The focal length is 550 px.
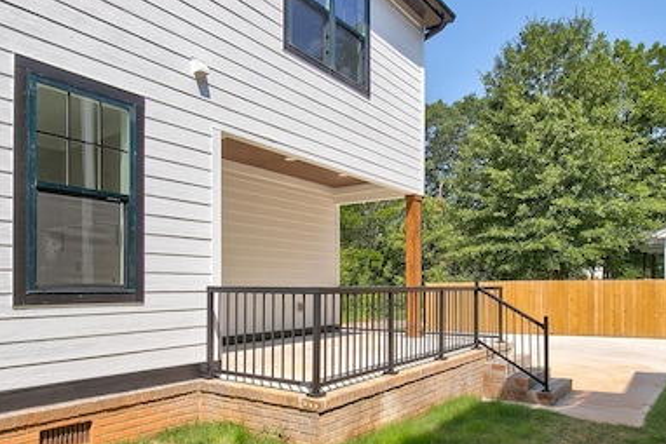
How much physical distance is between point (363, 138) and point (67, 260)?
14.7 feet

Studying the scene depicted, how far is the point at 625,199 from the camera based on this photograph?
820 inches

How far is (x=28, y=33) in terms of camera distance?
3.78 m

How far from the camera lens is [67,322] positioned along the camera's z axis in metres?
3.75

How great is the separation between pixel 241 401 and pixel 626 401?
15.7 feet

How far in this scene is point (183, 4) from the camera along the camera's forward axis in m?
4.97

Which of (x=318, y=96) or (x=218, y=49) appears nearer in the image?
(x=218, y=49)

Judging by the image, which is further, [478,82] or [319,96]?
[478,82]

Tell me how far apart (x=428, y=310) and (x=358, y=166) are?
84.6 inches

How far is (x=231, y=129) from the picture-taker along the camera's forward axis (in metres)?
5.32

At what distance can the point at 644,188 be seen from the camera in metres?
21.8

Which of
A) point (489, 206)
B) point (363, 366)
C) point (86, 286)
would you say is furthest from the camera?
point (489, 206)

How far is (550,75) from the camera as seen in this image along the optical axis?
25184 millimetres

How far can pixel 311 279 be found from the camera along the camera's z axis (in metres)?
8.95

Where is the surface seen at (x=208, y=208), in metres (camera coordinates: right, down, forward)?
(-1.12, -0.11, 4.95)

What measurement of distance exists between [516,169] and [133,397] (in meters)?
19.5

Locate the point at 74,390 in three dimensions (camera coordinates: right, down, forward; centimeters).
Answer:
(-182, 119, 373)

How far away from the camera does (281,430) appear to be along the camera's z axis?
13.6 feet

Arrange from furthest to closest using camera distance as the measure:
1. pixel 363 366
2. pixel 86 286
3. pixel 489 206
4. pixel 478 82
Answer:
pixel 478 82
pixel 489 206
pixel 363 366
pixel 86 286

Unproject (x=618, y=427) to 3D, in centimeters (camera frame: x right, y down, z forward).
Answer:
(273, 198, 518)

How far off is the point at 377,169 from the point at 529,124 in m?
15.5

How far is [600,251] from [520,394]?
15.3m

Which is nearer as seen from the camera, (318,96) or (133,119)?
(133,119)
